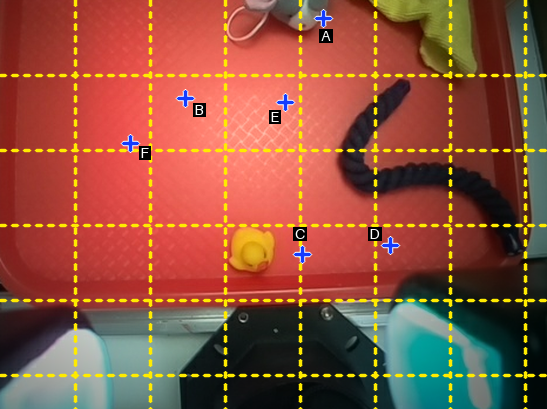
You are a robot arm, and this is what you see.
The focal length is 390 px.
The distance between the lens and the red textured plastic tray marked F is 0.29 m.
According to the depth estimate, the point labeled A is 0.31 m from the camera.
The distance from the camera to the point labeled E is 0.30 m.
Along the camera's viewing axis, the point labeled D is 0.30 m out.
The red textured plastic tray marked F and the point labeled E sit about 0.12 m from each other.
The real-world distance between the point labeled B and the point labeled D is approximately 0.19 m.
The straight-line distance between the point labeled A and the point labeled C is 0.19 m.
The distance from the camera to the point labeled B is 0.30 m.
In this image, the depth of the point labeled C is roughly 0.29 m.
